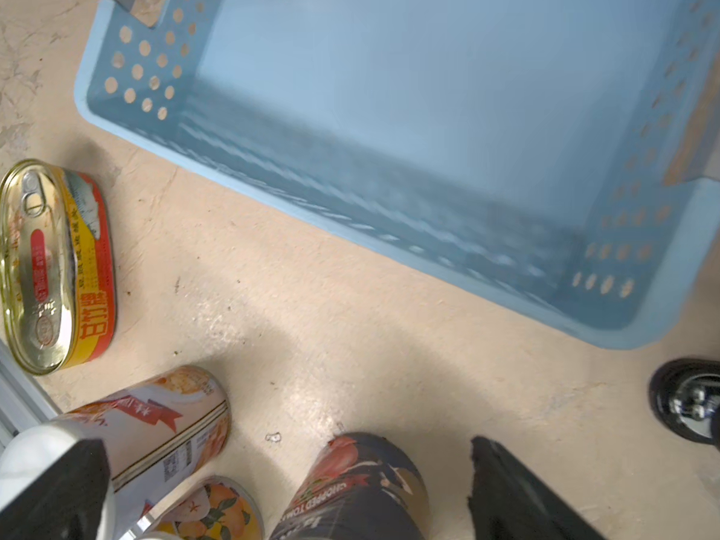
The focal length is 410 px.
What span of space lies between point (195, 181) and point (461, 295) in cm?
19.9

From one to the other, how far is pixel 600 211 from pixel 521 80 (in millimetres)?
82

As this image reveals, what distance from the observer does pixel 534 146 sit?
0.254m

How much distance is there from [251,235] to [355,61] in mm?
131

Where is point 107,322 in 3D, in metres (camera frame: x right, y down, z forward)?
(-0.193, 0.038, 0.285)

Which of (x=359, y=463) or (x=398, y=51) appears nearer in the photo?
(x=359, y=463)

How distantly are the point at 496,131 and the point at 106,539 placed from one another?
0.919 feet

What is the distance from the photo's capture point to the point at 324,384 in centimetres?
27.4

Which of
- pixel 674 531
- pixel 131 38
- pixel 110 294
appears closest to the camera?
pixel 131 38

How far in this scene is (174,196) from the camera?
0.946ft

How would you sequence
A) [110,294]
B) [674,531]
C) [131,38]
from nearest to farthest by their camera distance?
[131,38] < [674,531] < [110,294]

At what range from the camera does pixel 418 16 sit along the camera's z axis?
26.0 cm

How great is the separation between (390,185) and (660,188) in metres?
0.128

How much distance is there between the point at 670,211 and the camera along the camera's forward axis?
0.181m

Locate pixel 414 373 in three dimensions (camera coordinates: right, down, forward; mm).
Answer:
(30, 58, 266)

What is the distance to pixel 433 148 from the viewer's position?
261mm

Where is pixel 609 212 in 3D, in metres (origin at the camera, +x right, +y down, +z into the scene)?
(0.122, -0.028, 0.230)

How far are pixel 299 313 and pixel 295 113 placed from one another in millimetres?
128

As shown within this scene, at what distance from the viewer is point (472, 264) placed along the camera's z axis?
10.20 inches

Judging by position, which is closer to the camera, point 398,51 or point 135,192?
point 398,51

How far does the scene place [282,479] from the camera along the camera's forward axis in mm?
280

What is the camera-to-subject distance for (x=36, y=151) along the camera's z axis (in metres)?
0.308

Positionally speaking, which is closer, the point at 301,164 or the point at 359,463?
the point at 359,463
